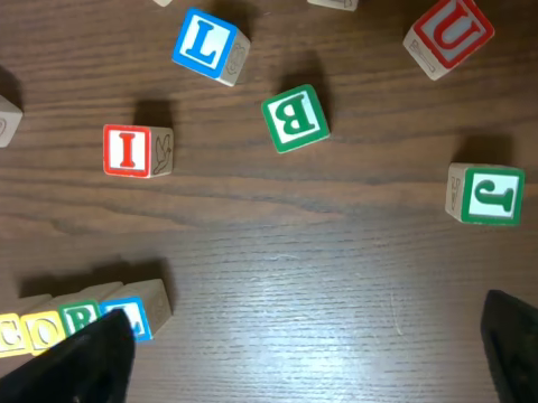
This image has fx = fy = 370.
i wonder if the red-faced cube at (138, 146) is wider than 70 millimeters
No.
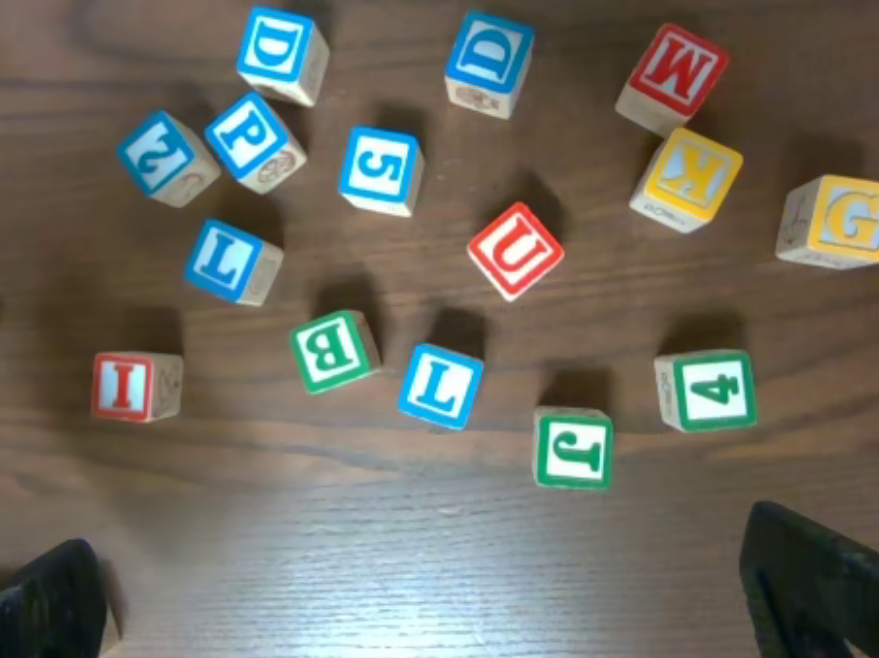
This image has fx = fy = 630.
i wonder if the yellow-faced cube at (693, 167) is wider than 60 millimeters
No.
